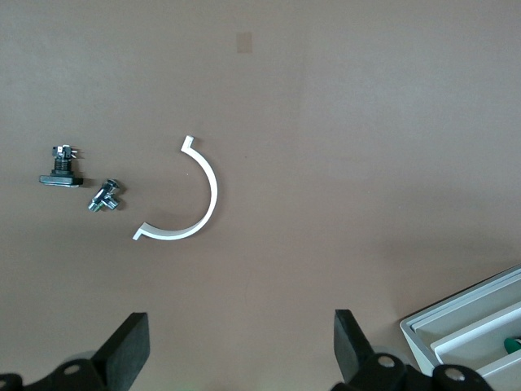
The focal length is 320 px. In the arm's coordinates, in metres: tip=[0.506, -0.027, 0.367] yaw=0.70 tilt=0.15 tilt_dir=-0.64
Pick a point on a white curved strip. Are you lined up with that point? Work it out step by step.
White curved strip: at (213, 191)
Spot straight below the gripper: (249, 185)
Error right in the image ~ -0.059 m
Error up in the image ~ -0.008 m
Image right, in the arm's axes = (cos(yaw), sin(yaw)) = (cos(0.70), sin(0.70)) = (0.765, 0.644)
Image up, in the arm's axes = (-sin(yaw), cos(yaw)) = (-0.644, 0.765)
Move = error right * image right + error up * image up = -0.059 * (0.765, 0.644) + (-0.008) * (-0.644, 0.765) = (-0.040, -0.044) m
New position = tip + move = (0.506, -0.027) + (-0.040, -0.044) = (0.466, -0.071) m
Length of the move = sqrt((-0.040)**2 + (-0.044)**2) = 0.059 m
Lined up (within 0.02 m)? 0.059 >= 0.02, so no
